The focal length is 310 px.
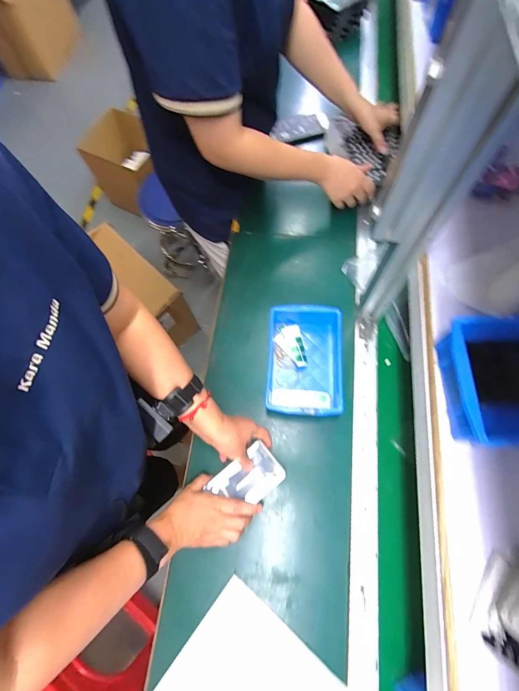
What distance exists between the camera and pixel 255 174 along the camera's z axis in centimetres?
59.5

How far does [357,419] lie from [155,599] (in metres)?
0.987

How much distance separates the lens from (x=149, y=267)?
1124 mm

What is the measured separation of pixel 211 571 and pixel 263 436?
23.2cm

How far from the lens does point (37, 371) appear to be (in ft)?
0.747

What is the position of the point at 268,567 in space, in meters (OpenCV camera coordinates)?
(0.015, 0.363, 0.507)

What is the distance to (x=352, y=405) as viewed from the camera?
0.617 meters

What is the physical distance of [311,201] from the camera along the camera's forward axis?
31.11 inches

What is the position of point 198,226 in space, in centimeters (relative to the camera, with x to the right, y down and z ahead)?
(-16.0, -31.3, 81.4)

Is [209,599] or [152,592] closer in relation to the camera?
[209,599]

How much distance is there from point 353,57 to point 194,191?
689 mm

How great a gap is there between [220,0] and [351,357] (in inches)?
22.63

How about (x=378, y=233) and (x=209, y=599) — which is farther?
(x=209, y=599)

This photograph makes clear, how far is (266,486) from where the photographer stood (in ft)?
1.724

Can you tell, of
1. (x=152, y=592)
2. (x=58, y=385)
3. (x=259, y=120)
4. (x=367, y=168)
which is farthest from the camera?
(x=152, y=592)

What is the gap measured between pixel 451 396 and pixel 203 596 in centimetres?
48.6

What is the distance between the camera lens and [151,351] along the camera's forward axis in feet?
1.371

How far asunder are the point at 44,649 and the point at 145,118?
79.3cm

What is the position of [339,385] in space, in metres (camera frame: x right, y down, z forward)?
(0.150, 0.076, 0.581)

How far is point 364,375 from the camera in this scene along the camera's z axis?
615mm

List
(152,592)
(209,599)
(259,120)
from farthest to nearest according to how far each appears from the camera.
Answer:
1. (152,592)
2. (259,120)
3. (209,599)

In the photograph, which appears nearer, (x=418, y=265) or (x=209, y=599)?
(x=418, y=265)

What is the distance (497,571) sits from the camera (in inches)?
11.70
